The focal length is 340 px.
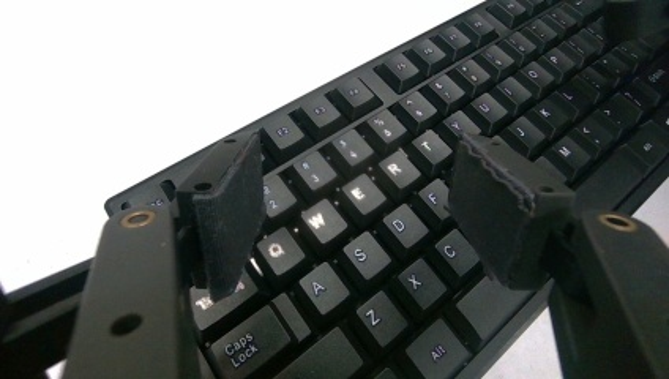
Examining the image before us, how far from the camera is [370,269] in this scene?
0.119m

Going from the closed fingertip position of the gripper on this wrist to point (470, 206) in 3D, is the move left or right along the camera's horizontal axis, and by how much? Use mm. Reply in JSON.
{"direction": "right", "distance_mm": 31}

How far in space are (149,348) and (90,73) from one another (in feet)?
0.581

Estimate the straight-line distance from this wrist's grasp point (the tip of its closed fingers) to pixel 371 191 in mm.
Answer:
27

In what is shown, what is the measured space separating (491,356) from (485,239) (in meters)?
0.058

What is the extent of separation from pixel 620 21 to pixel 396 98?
0.323ft

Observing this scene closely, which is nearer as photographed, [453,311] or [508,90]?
[453,311]

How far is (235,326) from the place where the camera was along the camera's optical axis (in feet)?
0.369

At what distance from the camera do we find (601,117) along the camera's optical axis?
162mm

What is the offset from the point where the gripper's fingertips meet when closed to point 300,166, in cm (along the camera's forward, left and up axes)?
(2.6, 1.8, 0.4)

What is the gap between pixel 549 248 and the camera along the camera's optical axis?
71 mm

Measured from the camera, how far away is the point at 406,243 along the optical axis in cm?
12.4

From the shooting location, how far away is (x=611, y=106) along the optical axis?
0.165 m

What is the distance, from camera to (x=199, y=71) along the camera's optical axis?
0.178m

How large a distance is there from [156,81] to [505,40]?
0.180 meters

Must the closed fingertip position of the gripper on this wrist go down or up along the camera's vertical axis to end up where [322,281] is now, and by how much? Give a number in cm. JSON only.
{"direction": "down", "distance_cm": 3.6}

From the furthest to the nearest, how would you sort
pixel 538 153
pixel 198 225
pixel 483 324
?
pixel 538 153 > pixel 483 324 > pixel 198 225

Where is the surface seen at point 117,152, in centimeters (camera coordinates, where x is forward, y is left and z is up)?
(15.3, 9.8, 1.7)

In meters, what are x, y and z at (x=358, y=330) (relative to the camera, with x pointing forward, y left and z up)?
(0.112, -0.008, -0.046)

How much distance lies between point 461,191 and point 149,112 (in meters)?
0.147

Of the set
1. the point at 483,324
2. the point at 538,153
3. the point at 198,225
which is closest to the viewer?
the point at 198,225

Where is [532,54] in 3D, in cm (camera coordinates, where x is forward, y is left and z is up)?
(17.6, -10.3, 7.0)

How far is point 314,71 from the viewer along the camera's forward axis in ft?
0.608

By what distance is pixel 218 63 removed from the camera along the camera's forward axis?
0.181m

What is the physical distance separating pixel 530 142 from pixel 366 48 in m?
0.103

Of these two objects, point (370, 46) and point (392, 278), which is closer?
point (392, 278)

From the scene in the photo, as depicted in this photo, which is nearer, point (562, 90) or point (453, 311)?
point (453, 311)
